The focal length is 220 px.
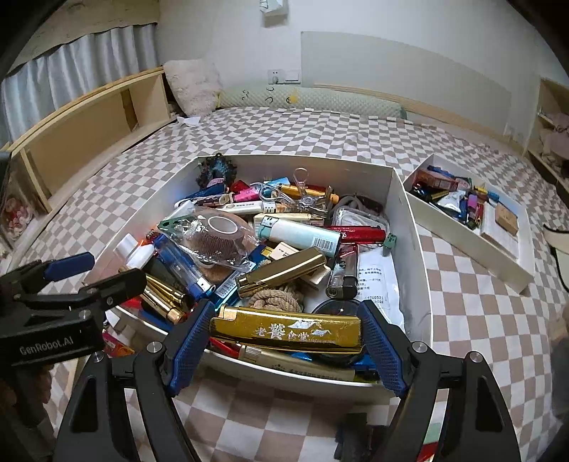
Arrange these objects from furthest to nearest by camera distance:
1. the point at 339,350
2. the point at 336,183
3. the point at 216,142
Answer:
the point at 216,142 > the point at 336,183 > the point at 339,350

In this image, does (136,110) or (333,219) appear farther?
(136,110)

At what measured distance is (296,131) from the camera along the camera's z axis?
643mm

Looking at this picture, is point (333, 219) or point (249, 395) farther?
point (333, 219)

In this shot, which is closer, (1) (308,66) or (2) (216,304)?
(2) (216,304)

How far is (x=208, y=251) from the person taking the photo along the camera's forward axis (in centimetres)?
18.0

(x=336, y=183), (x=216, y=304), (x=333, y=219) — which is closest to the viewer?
(x=216, y=304)

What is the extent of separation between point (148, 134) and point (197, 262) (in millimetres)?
879

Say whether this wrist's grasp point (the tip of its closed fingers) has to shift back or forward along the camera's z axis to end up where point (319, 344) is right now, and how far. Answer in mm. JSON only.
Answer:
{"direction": "back", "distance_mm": 34}

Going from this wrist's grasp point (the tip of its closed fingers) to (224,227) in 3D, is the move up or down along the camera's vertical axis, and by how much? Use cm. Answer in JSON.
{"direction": "up", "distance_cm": 5.1}

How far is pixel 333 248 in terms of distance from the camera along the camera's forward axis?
0.190 m

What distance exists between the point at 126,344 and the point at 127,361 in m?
0.233

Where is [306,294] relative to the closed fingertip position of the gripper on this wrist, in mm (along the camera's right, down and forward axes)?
(15, 4, 45)

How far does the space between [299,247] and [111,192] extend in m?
0.578

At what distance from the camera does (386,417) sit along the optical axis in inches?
5.96

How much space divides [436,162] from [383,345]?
1.886 ft

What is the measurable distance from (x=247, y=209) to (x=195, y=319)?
0.190 m

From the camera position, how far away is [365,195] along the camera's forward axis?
0.943 feet

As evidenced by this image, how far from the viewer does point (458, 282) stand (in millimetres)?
251

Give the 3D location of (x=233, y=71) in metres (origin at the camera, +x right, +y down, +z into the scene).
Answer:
(-0.281, -0.910, 0.868)

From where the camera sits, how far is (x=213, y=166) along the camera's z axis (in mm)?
308

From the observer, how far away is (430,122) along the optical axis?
759 millimetres

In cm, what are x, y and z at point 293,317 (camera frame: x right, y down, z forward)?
(0.3, 3.5, 10.2)

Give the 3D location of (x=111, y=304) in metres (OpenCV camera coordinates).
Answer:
(-0.100, 0.034, 0.093)

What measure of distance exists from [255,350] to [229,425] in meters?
0.114

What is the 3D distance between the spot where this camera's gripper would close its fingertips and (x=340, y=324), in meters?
0.039

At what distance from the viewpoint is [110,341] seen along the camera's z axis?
0.199 meters
